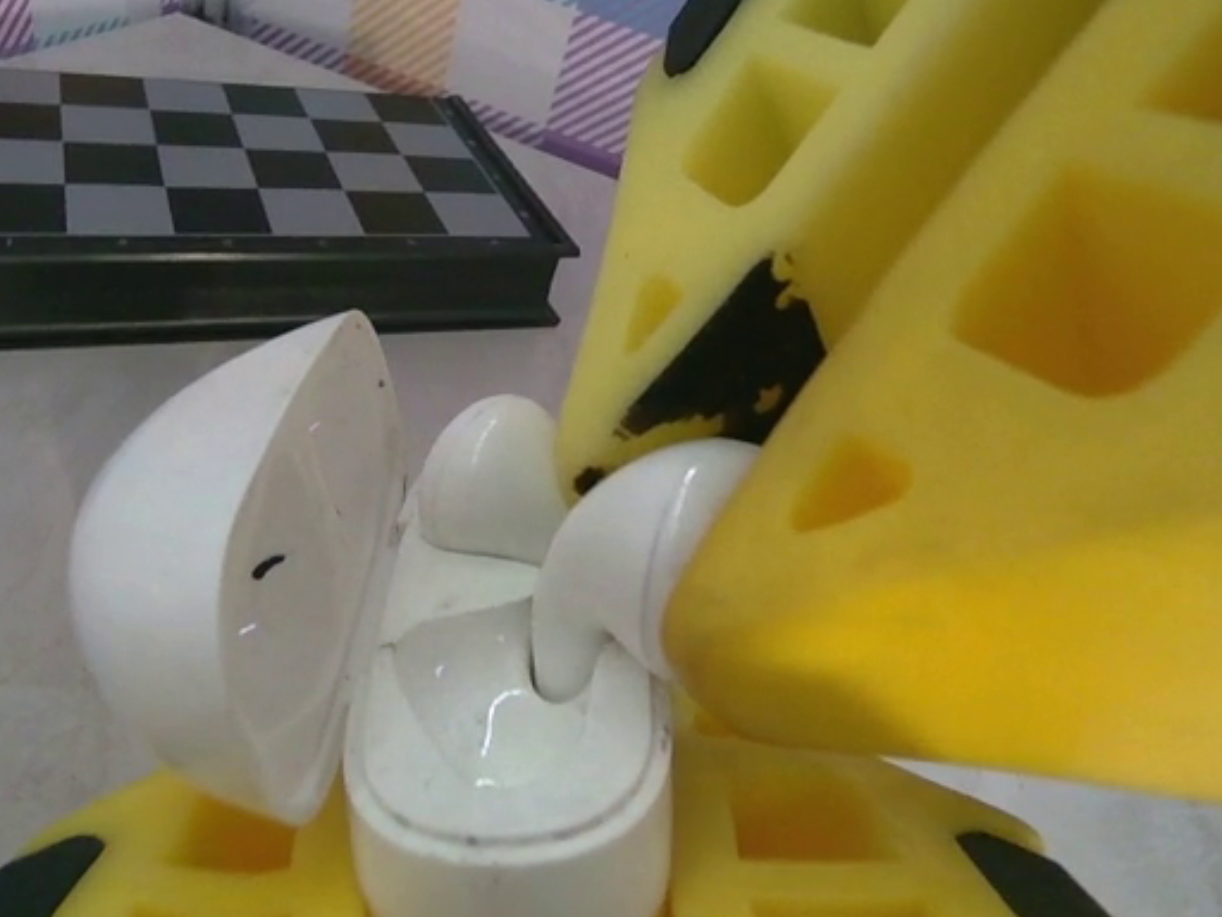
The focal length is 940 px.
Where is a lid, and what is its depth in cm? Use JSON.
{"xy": [235, 548], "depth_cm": 5.2}
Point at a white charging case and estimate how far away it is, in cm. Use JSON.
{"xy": [509, 762], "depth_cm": 5.4}
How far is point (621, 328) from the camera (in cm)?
6.6
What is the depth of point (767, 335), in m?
0.061
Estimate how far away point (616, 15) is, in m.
0.652
